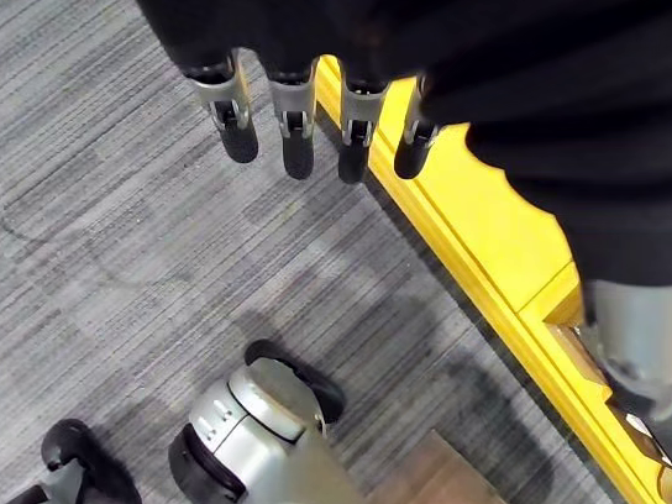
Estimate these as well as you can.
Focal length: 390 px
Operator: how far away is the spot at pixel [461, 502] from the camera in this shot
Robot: Roughly 54.5 centimetres.
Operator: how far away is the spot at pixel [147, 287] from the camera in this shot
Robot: Roughly 60.8 centimetres.
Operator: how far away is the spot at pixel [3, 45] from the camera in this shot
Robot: Roughly 61.0 centimetres.
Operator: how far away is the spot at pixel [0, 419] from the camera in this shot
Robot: Roughly 55.5 centimetres.
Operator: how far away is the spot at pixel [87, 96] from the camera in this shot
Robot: Roughly 62.5 centimetres.
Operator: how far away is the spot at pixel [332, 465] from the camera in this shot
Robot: Roughly 23.5 centimetres.
